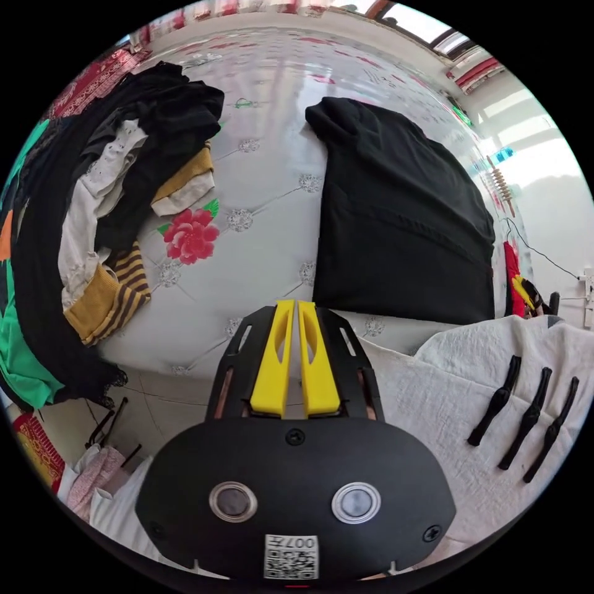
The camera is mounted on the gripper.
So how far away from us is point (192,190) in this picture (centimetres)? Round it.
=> 17cm
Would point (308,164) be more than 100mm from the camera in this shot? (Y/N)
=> Y
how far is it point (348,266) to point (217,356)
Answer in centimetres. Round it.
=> 20cm
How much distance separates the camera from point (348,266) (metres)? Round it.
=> 0.21m
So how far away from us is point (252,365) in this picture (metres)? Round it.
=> 0.07m
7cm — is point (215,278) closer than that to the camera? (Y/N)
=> N
